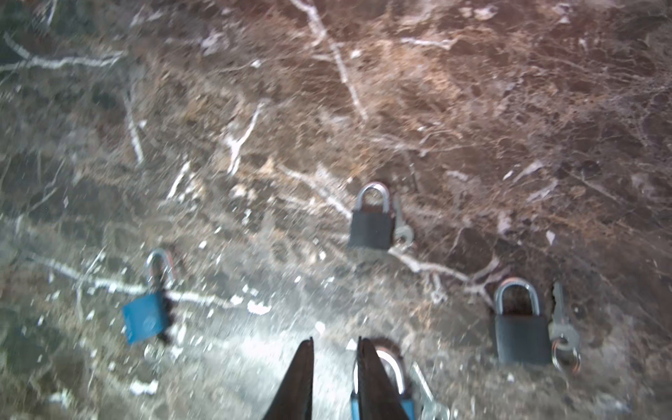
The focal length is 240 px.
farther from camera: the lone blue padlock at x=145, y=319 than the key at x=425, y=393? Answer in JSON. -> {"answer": true}
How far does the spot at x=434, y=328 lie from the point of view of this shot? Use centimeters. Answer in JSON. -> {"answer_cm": 17.7}
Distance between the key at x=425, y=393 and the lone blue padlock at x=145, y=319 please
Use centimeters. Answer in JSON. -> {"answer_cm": 24.4}
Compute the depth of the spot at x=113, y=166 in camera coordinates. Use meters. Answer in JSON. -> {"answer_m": 0.261}
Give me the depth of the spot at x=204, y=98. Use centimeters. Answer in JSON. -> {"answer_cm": 24.6}
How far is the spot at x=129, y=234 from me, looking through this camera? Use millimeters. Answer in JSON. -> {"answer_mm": 246}
